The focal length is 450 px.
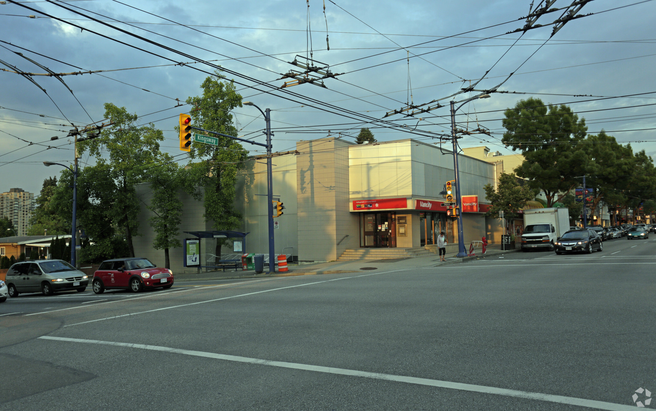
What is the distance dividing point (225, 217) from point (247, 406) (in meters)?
30.3

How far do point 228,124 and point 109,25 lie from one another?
21.2m

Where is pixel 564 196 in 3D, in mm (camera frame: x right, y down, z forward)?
(25900, -1018, 49719)

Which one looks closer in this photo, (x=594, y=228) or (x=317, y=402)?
(x=317, y=402)

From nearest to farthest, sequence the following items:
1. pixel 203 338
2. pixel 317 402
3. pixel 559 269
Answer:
pixel 317 402
pixel 203 338
pixel 559 269

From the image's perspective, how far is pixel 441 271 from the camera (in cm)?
2016

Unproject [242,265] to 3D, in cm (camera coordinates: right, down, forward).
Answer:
(-573, 406, 3056)

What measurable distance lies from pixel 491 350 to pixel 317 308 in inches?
208

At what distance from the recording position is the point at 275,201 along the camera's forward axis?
35312 millimetres

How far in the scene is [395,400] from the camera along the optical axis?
4.77m

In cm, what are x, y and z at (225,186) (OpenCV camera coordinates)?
(-752, -139, 3344)

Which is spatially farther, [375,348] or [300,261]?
[300,261]

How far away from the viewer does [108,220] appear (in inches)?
1506

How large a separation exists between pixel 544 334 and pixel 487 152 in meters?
56.1

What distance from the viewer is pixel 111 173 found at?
118 feet

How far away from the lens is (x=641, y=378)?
512 centimetres

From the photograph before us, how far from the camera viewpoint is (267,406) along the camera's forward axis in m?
4.77

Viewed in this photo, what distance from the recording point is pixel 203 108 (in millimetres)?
31141

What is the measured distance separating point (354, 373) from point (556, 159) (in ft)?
150

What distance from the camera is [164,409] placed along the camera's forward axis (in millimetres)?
4828

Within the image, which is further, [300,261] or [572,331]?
[300,261]

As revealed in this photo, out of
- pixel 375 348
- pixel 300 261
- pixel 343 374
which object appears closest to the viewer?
pixel 343 374

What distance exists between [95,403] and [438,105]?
1873 cm
